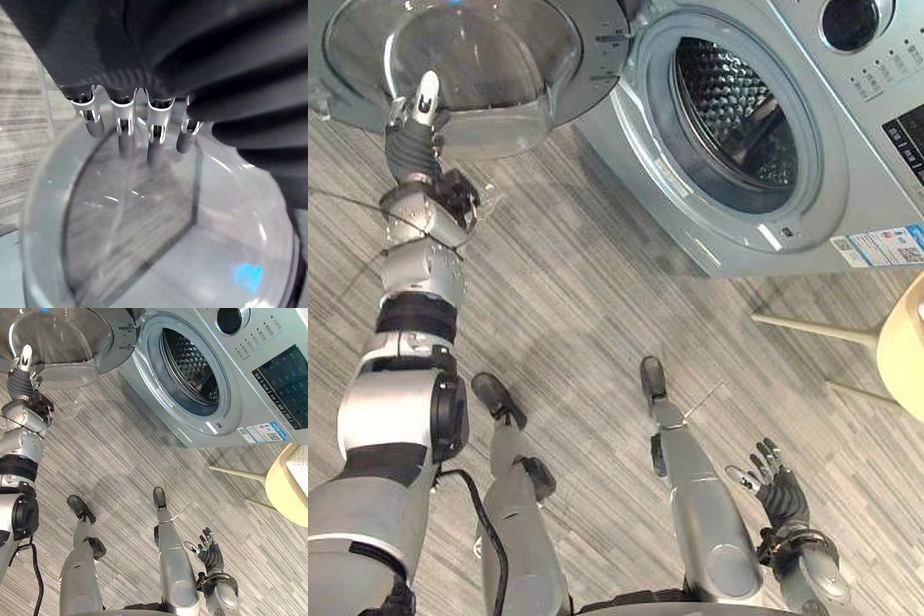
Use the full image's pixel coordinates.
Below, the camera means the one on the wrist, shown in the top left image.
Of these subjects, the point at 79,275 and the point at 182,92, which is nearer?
the point at 182,92

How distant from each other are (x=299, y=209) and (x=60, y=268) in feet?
0.573

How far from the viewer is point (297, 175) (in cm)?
6.6

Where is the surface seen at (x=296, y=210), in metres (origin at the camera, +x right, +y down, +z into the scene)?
(0.063, 0.025, 0.082)

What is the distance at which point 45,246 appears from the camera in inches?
6.23

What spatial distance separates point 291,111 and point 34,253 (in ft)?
0.605

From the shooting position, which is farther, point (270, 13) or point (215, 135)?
point (215, 135)

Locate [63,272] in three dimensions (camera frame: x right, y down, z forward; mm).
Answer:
(-74, 98, 159)

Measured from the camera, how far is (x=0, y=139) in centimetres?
50.8

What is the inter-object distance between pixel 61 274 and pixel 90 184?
13.5 cm

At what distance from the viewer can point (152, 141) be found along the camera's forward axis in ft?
0.616

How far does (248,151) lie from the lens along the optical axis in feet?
0.243

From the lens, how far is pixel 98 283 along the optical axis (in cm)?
20.7

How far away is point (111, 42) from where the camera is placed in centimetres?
6.4

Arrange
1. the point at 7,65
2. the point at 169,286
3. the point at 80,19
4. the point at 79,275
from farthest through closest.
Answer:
the point at 7,65, the point at 169,286, the point at 79,275, the point at 80,19

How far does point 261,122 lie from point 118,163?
0.835 feet

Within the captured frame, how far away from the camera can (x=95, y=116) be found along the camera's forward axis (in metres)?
0.157
